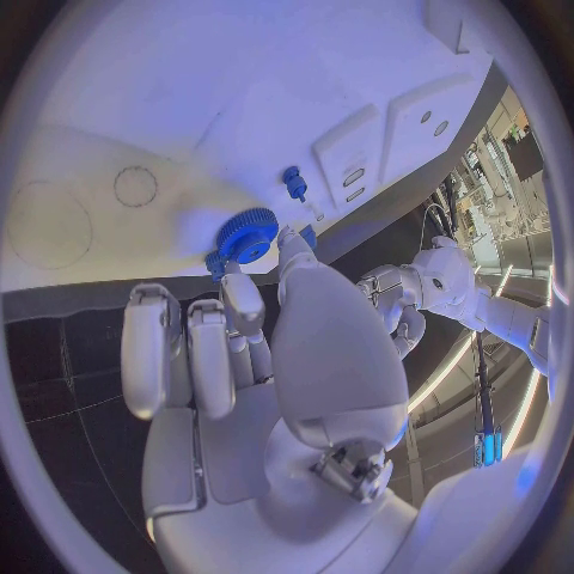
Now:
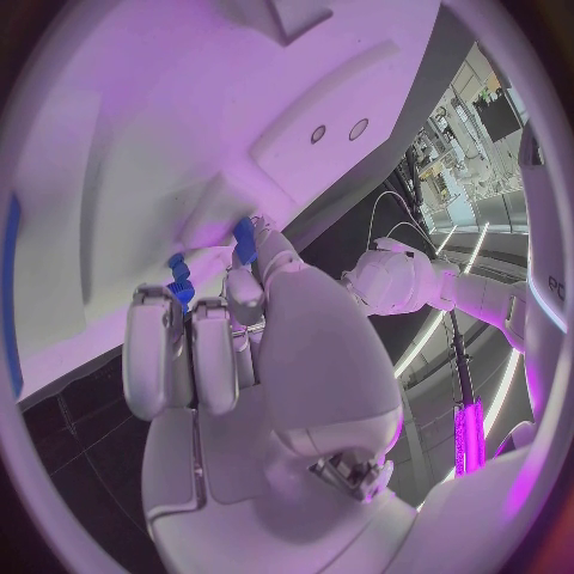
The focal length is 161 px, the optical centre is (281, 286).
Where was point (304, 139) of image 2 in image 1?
[419, 115]
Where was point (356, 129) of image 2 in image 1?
[440, 128]
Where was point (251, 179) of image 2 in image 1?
[381, 127]
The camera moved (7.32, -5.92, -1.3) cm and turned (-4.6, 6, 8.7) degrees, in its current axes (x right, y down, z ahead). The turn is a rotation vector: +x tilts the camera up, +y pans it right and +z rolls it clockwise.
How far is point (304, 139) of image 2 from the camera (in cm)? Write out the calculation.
In image 1: (419, 115)
Lens distortion: too large to triangulate
Estimated depth ≈ 8.8 cm
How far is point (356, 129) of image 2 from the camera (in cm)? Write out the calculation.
In image 1: (440, 128)
Lens distortion: too large to triangulate
Estimated depth ≈ 10.7 cm
